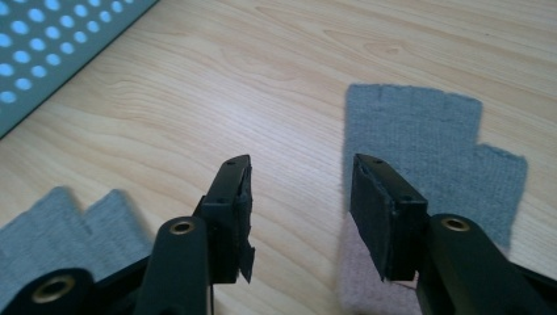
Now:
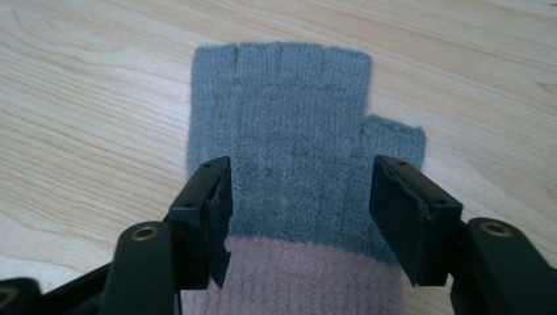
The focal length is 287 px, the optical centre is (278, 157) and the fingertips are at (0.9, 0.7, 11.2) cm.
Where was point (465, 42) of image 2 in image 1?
out of view
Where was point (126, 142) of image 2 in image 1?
[297, 140]
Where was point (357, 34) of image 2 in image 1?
[470, 86]
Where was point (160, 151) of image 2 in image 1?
[323, 150]
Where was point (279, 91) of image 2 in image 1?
[413, 119]
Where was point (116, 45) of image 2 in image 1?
[288, 76]
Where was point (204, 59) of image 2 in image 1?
[356, 92]
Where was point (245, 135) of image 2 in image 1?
[389, 145]
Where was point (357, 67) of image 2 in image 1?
[472, 109]
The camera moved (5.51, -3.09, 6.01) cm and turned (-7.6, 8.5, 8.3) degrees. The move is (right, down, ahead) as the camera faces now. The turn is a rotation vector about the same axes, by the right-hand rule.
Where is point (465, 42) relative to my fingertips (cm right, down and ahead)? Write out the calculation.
Same point in image 1: out of view, so can't triangulate
Depth by eye ≈ 15.4 cm
Right of the camera ≈ 10.2 cm
Down from the camera ≈ -6.2 cm
From the fingertips = (right, down, depth) − fingertips = (10.2, -6.2, 15.4) − (0.9, 0.7, 11.2) = (9.3, -6.9, 4.2) cm
If I closed now, would that point be between the fingertips? no
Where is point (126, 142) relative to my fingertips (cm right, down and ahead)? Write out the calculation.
Same point in image 1: (297, 140)
Lens distortion: small
Corrected for the turn = (297, 140) rotated by (7.6, -8.5, -8.3) degrees = (249, 102)
Shift in x = 249 − 126 = 123 px
Pixels from centre = 249 − 278 = -29 px
Depth = (focal length × move right − pixels from centre × move ahead) / shift = (287 × 5.51 − (-29) × 6.01) / 123 = (1581.37 − (-174.29)) / 123 = 1755.66 / 123 = 14.3 cm
Right of the camera = (x − centre x) × depth / focal length = (126 − 278) × 14.3 / 287 = -7.6 cm
Down from the camera = (y − centre y) × depth / focal length = (142 − 157) × 14.3 / 287 = -0.7 cm
From the fingertips = (right, down, depth) − fingertips = (-7.6, -0.7, 14.3) − (0.9, 0.7, 11.2) = (-8.5, -1.4, 3.1) cm
If I closed now, would that point be between the fingertips? no
